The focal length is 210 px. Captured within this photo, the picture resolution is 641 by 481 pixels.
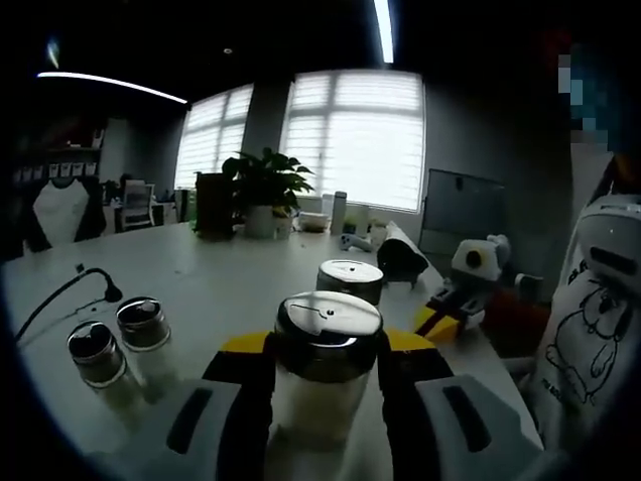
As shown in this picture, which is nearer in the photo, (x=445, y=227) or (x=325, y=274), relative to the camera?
(x=325, y=274)

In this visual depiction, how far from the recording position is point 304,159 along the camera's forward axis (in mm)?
2491

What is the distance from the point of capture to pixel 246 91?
8.582ft

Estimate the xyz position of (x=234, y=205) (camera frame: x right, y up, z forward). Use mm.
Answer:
(-354, 144, 812)

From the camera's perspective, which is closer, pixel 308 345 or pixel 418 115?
pixel 308 345

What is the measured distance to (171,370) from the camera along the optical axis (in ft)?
0.494

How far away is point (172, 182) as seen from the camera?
3.246 metres

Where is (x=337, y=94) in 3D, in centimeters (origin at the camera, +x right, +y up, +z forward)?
(19.5, 184.7, 221.4)

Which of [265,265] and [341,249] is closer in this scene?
[265,265]

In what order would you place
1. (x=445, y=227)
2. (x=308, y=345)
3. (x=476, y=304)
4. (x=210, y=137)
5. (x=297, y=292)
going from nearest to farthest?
(x=308, y=345)
(x=476, y=304)
(x=297, y=292)
(x=445, y=227)
(x=210, y=137)

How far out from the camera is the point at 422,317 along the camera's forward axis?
0.211m

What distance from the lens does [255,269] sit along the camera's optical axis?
49.1 cm

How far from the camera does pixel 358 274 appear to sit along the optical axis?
16.4 cm

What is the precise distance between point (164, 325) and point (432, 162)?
2.454m

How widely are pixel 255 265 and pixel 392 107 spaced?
2444mm

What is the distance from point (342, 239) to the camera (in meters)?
0.793

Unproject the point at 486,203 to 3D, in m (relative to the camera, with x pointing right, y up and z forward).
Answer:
(1.668, 0.374, 1.631)

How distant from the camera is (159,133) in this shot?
3.253 m

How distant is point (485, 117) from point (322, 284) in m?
2.809

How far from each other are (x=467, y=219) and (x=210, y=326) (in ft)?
7.211

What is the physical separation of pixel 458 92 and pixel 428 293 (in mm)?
2669

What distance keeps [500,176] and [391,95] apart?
1.600 metres

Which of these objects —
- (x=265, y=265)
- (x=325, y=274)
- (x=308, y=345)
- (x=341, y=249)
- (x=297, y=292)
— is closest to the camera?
(x=308, y=345)
